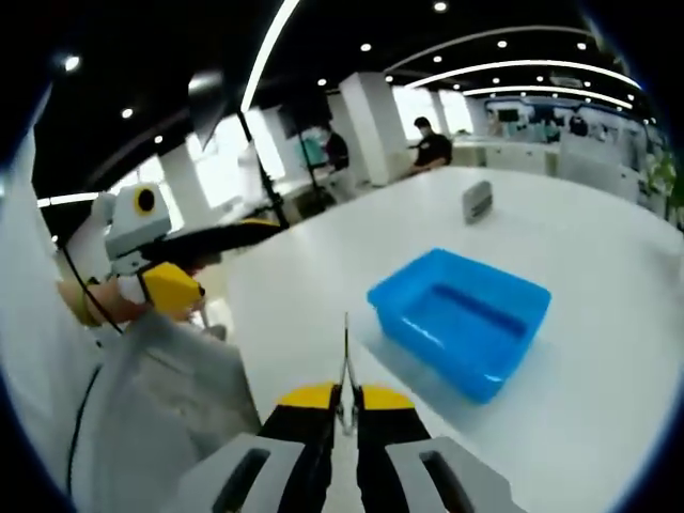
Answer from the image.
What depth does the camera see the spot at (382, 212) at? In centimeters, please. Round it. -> around 63 centimeters
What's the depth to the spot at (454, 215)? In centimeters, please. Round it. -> around 49 centimeters
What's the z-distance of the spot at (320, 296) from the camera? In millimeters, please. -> around 364 millimeters
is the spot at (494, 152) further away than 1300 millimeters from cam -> yes
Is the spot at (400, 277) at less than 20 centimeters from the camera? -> no
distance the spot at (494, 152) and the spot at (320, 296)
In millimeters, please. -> around 2653 millimeters
